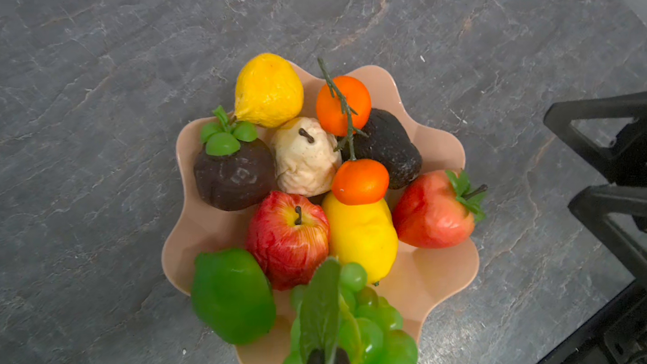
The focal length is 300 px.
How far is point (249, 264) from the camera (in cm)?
20.6
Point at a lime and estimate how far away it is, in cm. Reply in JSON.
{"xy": [233, 293], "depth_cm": 19.2}
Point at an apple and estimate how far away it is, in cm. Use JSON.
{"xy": [288, 237], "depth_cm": 21.6}
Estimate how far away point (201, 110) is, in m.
0.32
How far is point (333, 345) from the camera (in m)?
0.09
